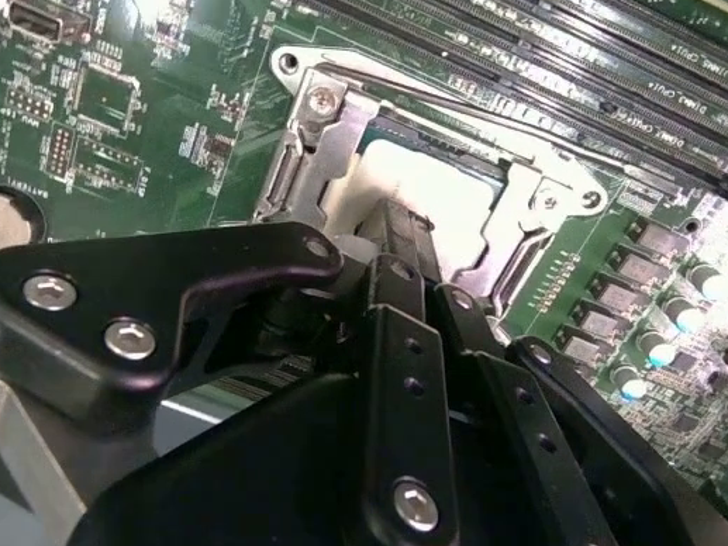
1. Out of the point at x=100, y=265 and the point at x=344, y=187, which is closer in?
point at x=100, y=265
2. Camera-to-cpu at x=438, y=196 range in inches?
6.2
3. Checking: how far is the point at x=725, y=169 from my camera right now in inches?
6.1
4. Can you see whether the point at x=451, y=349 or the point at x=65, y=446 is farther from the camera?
point at x=451, y=349
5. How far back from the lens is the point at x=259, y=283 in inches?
3.8
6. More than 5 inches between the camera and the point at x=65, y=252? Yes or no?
no
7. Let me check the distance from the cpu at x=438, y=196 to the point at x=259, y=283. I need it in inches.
3.0
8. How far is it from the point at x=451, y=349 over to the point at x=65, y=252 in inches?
2.7
